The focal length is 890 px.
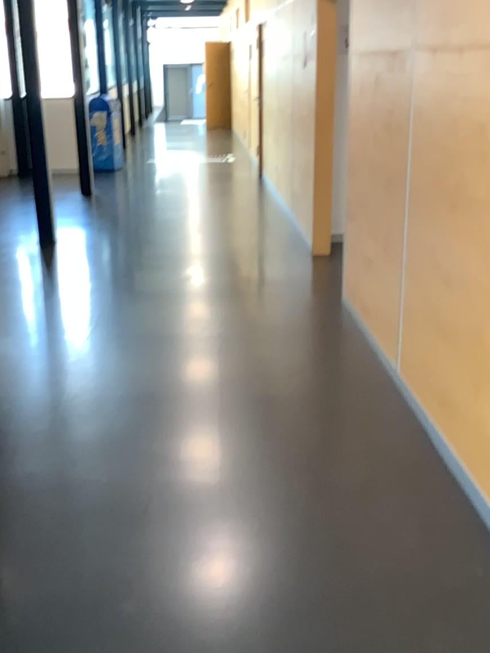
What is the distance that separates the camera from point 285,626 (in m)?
2.55

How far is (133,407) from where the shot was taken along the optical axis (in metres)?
4.23

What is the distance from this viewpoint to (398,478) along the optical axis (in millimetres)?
3492

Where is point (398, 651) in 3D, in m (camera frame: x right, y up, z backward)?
(0.42, -0.90, -2.44)

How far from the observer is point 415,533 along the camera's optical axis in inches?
121

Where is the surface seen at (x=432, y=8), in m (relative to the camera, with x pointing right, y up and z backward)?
(0.75, 1.27, -3.63)

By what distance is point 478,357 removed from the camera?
3110mm

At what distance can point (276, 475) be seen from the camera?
139 inches

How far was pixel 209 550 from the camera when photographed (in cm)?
297

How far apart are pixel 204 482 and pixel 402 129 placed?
189 centimetres

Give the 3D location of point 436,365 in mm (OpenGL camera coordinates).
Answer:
(786, -161, -3674)

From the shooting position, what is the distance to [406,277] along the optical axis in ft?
13.5

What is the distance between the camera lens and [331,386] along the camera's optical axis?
4519 mm
